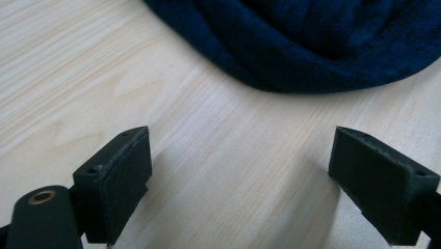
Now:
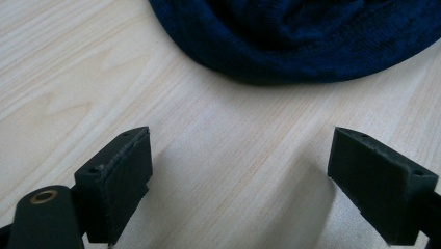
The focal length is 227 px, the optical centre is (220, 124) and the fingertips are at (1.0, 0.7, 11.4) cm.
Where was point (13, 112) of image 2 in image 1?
[19, 143]
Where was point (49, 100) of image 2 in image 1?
[58, 129]
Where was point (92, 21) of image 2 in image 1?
[103, 44]
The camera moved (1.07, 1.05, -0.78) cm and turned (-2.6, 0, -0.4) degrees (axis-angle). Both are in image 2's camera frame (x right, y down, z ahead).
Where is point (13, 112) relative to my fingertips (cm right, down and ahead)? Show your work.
Same point in image 1: (19, 143)
Lens distortion: small
With the camera's turn undone = (19, 143) rotated by (2.6, 0, 0.4) degrees = (19, 131)
Shift in y = 131 - 112 = 19 px
Pixels from centre = 131 - 124 = 7 px
Depth = (focal length * move down - pixels from centre * move ahead) / shift = (227 * 1.05 - 7 * (-0.78)) / 19 = (238.35 - (-5.46)) / 19 = 243.81 / 19 = 12.8 cm
Right of the camera ≈ -11.9 cm
Down from the camera ≈ -0.7 cm
Offset = (right, down, depth) - fingertips = (-11.9, -0.7, 12.8) - (1.0, 0.7, 11.4) = (-12.9, -1.4, 1.4) cm
Would the fingertips close on that exact spot? no
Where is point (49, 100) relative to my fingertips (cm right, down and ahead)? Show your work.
Same point in image 1: (58, 129)
Lens distortion: small
With the camera's turn undone = (58, 129) rotated by (2.6, 0, 0.4) degrees = (58, 118)
Shift in y = 118 - 100 = 18 px
Pixels from centre = 118 - 124 = -6 px
Depth = (focal length * move down - pixels from centre * move ahead) / shift = (227 * 1.05 - (-6) * (-0.78)) / 18 = (238.35 - 4.68) / 18 = 233.67 / 18 = 13.0 cm
Right of the camera ≈ -10.0 cm
Down from the camera ≈ -1.4 cm
Offset = (right, down, depth) - fingertips = (-10.0, -1.4, 13.0) - (1.0, 0.7, 11.4) = (-11.0, -2.1, 1.6) cm
Would the fingertips close on that exact spot? no
